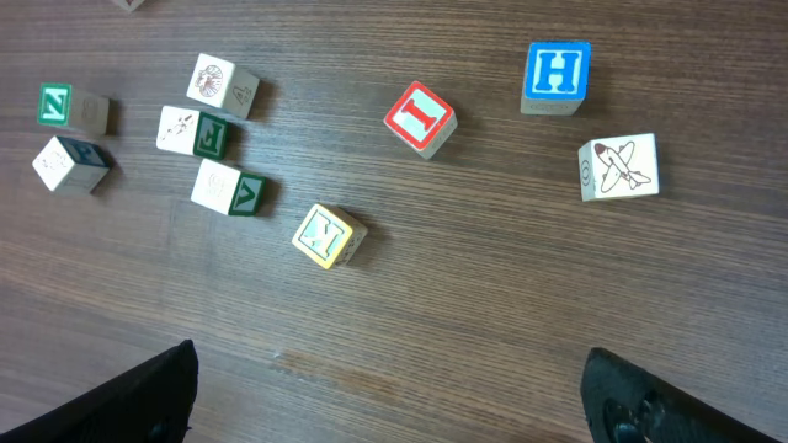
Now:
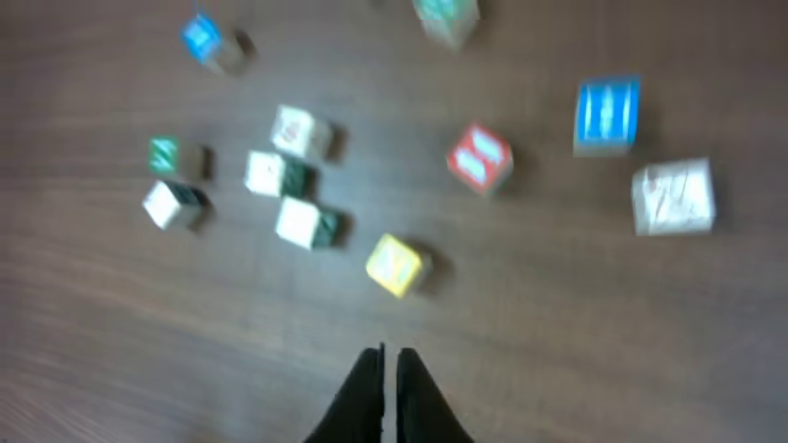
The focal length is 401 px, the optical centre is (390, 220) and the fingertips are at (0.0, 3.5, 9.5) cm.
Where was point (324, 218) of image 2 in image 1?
[247, 182]
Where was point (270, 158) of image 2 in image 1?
[186, 113]
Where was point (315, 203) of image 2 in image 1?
[238, 165]
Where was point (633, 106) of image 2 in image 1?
[584, 60]
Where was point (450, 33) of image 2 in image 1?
out of view
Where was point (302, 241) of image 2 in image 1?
[221, 208]
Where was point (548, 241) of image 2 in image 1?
[490, 208]
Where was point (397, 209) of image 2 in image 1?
[330, 173]
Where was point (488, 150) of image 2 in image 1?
[429, 109]
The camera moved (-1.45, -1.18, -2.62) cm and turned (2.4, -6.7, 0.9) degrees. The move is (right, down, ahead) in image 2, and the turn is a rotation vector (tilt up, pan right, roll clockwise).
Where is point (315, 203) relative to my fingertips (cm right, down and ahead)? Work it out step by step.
In image 1: (238, 165)
Lens distortion: small
Corrected for the turn = (238, 165) rotated by (-2.4, 6.7, -0.9) degrees = (289, 186)
Parallax in x = 289 - 315 = -26 px
Pixels from centre = 289 - 390 = -101 px
Depth = (focal length * move right - pixels from centre * move ahead) / parallax = (401 * (-1.45) - (-101) * (-2.62)) / (-26) = (-581.45 - 264.62) / (-26) = -846.07 / (-26) = 32.5 cm
Right of the camera = (x - centre x) * depth / focal length = (315 - 390) * 32.5 / 401 = -6.1 cm
Down from the camera = (y - centre y) * depth / focal length = (203 - 220) * 32.5 / 401 = -1.4 cm
Offset = (right, down, depth) - fingertips = (-6.1, -1.4, 32.5) - (0.0, 3.5, 9.5) = (-6.1, -4.9, 23.0) cm
Between the fingers? no
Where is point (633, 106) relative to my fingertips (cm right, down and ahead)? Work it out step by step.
In image 1: (584, 60)
Lens distortion: small
Corrected for the turn = (584, 60) rotated by (-2.4, 6.7, -0.9) degrees = (639, 66)
Parallax in y = 66 - 106 = -40 px
Pixels from centre = 66 - 220 = -154 px
Depth = (focal length * move down - pixels from centre * move ahead) / parallax = (401 * (-1.18) - (-154) * (-2.62)) / (-40) = (-473.18 - 403.48) / (-40) = -876.66 / (-40) = 21.9 cm
Right of the camera = (x - centre x) * depth / focal length = (633 - 390) * 21.9 / 401 = 13.3 cm
Down from the camera = (y - centre y) * depth / focal length = (106 - 220) * 21.9 / 401 = -6.2 cm
Offset = (right, down, depth) - fingertips = (13.3, -6.2, 21.9) - (0.0, 3.5, 9.5) = (13.3, -9.7, 12.4) cm
Between the fingers? no
